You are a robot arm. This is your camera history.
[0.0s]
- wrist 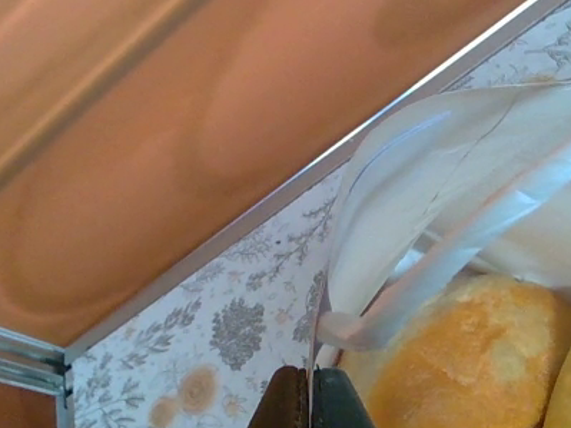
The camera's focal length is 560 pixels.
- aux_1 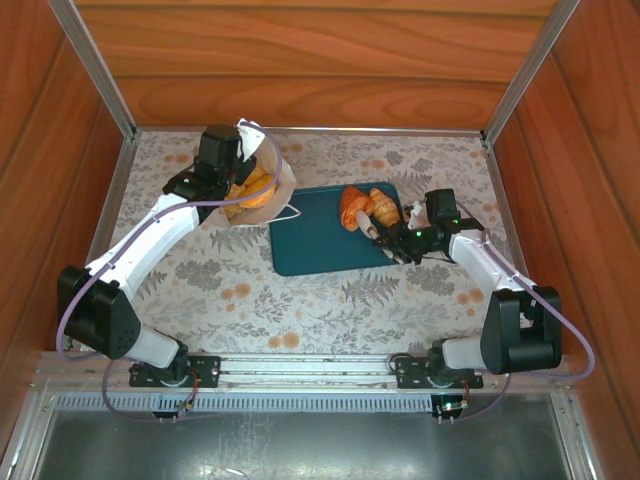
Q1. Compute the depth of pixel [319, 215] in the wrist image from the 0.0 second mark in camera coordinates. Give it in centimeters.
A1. 48.1

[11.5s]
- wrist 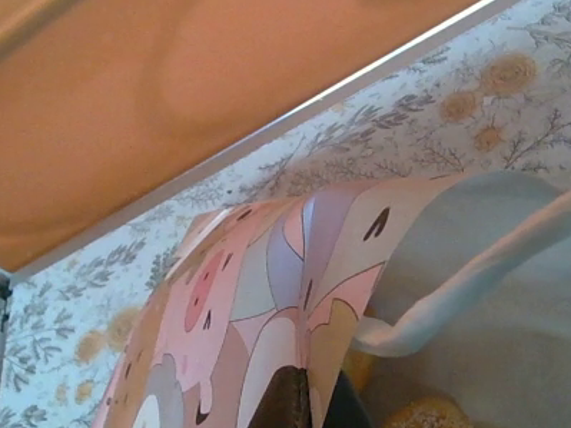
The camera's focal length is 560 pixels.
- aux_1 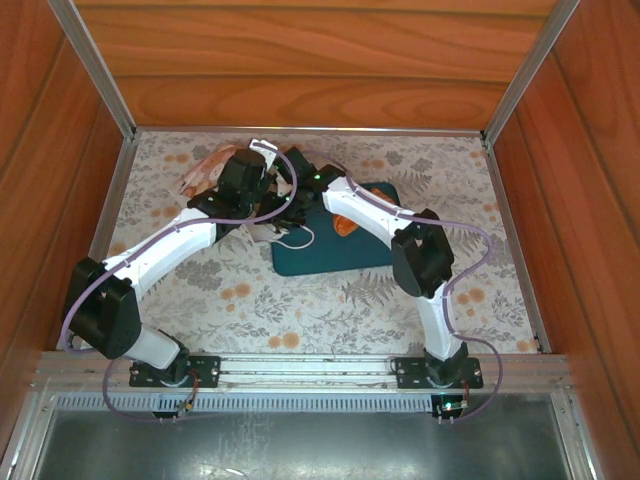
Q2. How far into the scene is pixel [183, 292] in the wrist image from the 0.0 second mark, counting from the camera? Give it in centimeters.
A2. 53.5

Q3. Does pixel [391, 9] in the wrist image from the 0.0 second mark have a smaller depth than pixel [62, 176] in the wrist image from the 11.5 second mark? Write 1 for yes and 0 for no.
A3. 1

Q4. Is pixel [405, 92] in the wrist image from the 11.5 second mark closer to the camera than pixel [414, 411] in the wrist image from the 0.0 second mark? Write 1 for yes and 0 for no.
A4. 0

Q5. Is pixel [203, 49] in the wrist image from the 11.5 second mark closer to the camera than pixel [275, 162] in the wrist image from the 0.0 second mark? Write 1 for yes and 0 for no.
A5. 1

